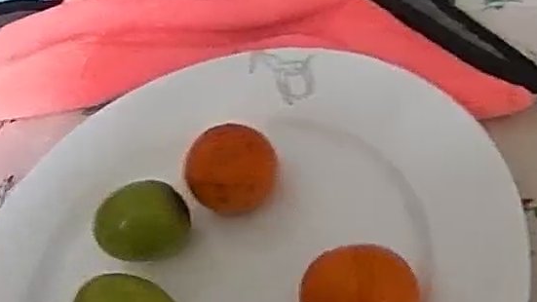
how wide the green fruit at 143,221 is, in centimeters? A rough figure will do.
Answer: 3 centimeters
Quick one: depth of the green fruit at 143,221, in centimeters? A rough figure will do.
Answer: 24 centimeters
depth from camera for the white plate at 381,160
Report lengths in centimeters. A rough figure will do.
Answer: 25 centimeters
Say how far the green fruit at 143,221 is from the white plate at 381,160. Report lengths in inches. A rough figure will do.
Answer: 3 inches
